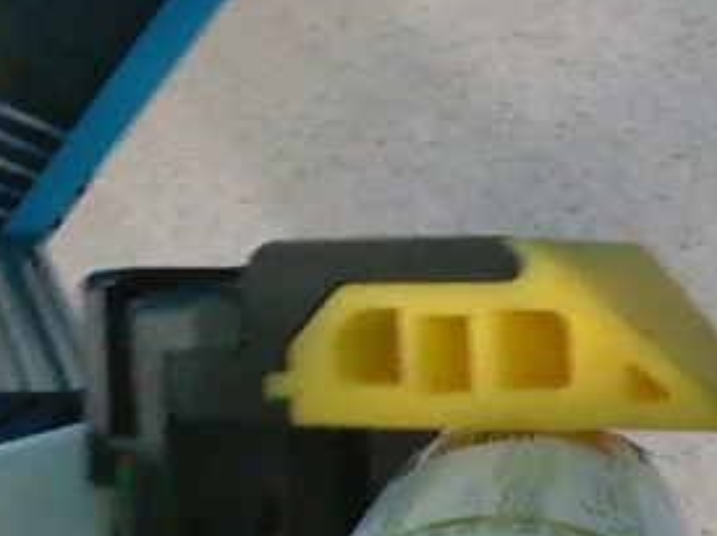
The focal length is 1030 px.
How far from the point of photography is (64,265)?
2.210 ft

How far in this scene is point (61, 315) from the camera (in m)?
0.67

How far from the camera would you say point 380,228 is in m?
0.50

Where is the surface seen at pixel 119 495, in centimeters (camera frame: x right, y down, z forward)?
(-3.6, 3.5, 16.0)

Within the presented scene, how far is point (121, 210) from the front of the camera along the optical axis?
25.60 inches

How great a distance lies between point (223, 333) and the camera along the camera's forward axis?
14.9 cm

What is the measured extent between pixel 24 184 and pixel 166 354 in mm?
635

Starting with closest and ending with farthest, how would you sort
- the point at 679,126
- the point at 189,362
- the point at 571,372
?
the point at 571,372 < the point at 189,362 < the point at 679,126

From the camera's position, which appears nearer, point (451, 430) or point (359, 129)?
point (451, 430)

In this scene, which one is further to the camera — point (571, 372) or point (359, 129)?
point (359, 129)

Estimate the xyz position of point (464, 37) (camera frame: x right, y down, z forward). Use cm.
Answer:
(5.2, -11.2, 49.9)

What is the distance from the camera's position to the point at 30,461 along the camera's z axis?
0.16 meters

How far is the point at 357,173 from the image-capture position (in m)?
0.52

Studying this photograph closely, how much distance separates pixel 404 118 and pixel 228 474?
37.0 centimetres

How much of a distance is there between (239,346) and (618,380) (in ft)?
0.18

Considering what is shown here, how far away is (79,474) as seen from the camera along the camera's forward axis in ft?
0.54

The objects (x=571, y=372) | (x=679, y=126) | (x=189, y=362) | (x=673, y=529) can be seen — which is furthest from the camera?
(x=679, y=126)

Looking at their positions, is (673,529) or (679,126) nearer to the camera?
(673,529)

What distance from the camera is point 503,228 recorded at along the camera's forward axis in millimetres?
447

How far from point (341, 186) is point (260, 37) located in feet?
0.45

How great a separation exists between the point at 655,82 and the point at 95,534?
0.33 metres

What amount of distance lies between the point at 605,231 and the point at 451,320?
0.29 metres

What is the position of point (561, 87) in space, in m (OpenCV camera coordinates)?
(0.090, -0.080, 0.450)
